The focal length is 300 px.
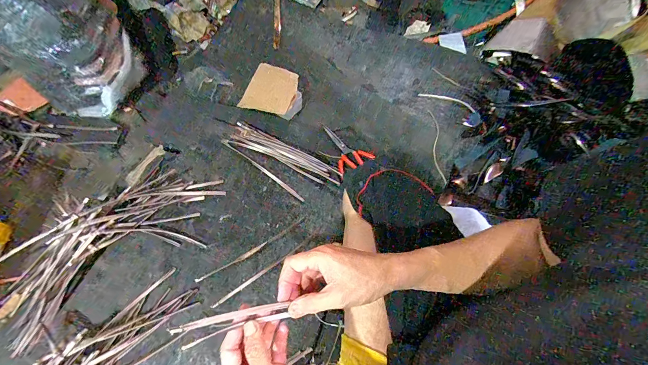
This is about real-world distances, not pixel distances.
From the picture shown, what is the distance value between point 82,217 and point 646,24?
1.316 metres

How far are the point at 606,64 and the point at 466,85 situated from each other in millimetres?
342

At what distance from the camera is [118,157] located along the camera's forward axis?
2.318ft

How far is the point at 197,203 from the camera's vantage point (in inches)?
24.13

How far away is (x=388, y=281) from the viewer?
33.4 cm

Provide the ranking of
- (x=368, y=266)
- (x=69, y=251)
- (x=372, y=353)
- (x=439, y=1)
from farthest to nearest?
(x=439, y=1), (x=69, y=251), (x=372, y=353), (x=368, y=266)

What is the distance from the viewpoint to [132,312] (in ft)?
1.683

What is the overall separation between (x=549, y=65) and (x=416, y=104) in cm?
34.5

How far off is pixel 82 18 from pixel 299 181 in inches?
25.70

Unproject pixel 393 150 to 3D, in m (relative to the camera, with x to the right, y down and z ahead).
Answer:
(0.170, -0.077, 0.727)

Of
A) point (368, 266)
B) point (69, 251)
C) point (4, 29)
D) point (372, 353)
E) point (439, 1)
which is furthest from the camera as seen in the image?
point (439, 1)

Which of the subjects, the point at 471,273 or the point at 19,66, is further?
the point at 19,66

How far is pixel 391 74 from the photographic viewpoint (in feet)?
2.721

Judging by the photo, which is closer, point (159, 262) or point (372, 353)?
point (372, 353)

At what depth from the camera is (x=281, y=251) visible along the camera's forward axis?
586mm

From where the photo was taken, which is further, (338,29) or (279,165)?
(338,29)

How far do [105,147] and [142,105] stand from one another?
15.0 centimetres

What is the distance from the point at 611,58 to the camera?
2.447 feet

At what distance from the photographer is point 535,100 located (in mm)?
703

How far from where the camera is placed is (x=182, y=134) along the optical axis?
719mm

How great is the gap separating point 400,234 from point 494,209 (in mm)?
303

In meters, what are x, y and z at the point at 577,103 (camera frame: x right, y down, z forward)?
(0.612, -0.190, 0.711)

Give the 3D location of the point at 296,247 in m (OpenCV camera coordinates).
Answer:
(-0.054, 0.130, 0.594)
